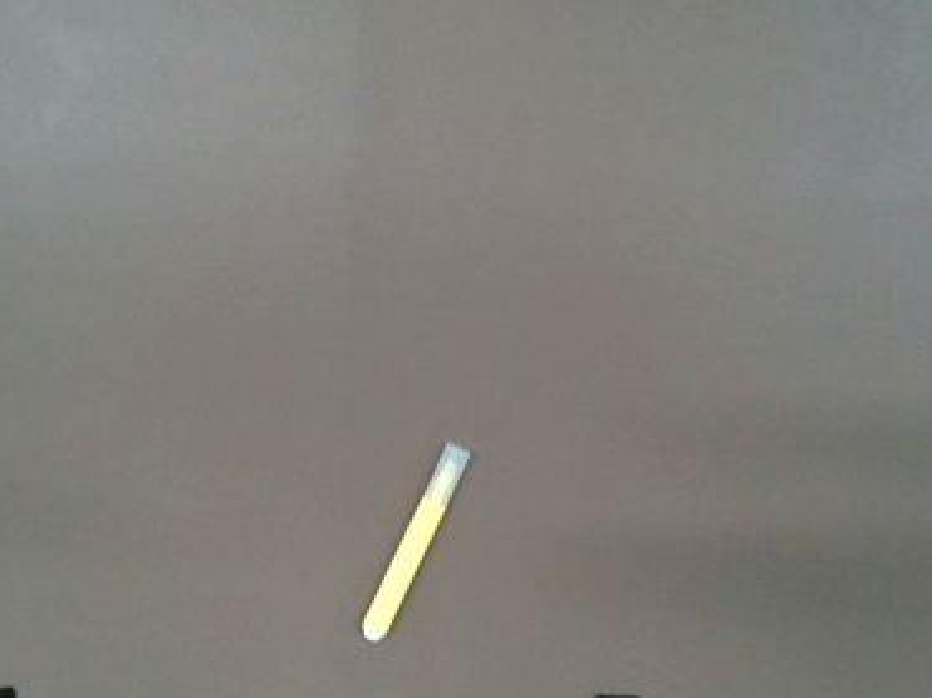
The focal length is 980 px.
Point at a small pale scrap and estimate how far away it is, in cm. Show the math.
Location: (450, 470)
Edges: (369, 639), (461, 446)
Size in the image = √((461 - 369)² + (639 - 446)²) = 214 px
True size ≈ 13.5 cm
Depth = focal length · true size / size in the image = 980 · 13.5 / 214 = 61.8 cm
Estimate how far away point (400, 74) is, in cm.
54.6
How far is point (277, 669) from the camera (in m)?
0.61
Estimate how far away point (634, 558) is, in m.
0.58
